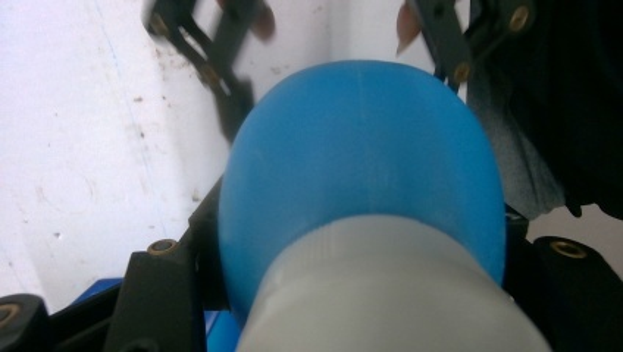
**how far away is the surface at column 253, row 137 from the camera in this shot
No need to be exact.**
I'd estimate 3 in.

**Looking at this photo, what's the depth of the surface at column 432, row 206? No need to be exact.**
Approximately 3 in.

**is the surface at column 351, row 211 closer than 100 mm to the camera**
Yes

